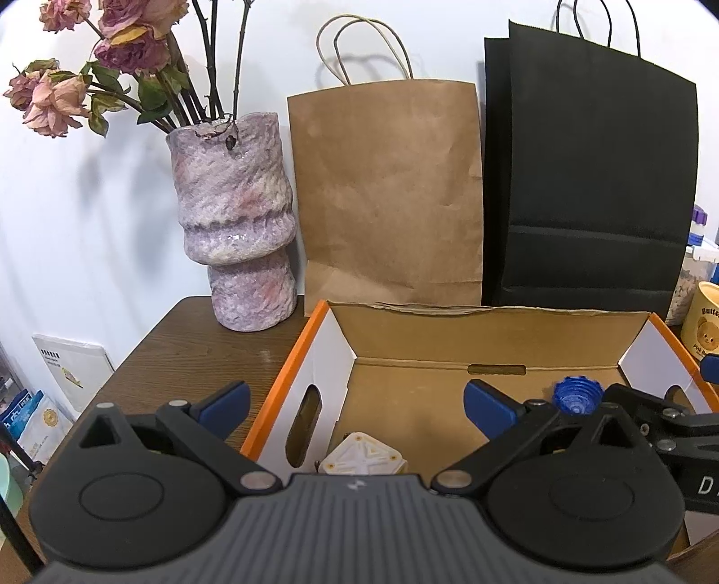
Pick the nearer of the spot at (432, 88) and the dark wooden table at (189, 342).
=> the spot at (432, 88)
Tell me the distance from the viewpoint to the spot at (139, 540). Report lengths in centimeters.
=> about 3.5 cm
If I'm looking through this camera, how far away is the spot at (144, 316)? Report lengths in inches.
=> about 21.6 in
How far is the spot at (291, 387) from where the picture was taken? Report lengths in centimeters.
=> about 20.9 cm
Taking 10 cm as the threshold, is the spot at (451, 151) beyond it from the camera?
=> yes
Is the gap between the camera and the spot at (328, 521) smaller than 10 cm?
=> yes
